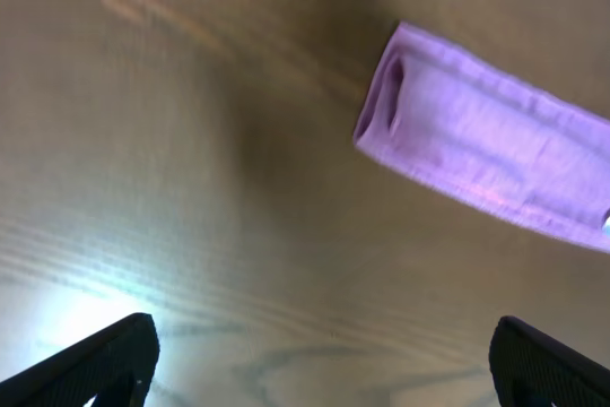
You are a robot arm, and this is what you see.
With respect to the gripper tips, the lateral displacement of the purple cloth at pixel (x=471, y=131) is 12 centimetres right.
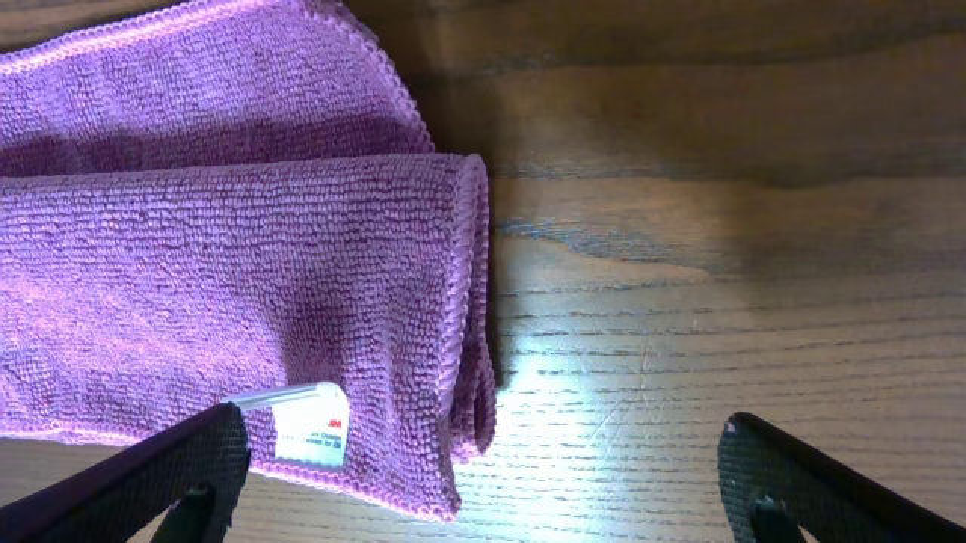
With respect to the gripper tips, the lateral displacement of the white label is 4 centimetres left.
